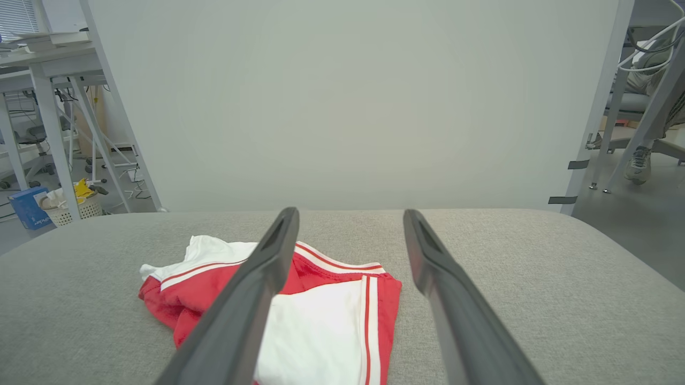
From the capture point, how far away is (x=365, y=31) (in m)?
0.55

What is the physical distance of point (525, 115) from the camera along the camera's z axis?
1.868 feet

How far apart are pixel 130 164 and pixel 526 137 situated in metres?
2.95

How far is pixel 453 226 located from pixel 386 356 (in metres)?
0.26

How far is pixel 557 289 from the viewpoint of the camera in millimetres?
282

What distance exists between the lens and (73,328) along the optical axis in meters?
0.27

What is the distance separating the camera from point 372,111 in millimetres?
617

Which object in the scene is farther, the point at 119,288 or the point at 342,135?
the point at 342,135

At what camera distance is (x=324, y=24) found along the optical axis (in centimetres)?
55.4

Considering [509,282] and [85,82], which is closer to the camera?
[509,282]

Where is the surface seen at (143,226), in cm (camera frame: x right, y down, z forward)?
(-37.0, 6.6, 48.4)

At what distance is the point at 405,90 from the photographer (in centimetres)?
58.7

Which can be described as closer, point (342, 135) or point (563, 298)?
point (563, 298)

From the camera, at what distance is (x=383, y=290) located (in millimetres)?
266

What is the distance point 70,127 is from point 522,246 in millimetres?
2866

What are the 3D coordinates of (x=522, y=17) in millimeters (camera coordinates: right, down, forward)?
(355, -340, 495)

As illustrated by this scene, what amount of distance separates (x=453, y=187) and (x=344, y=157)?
28.7 centimetres
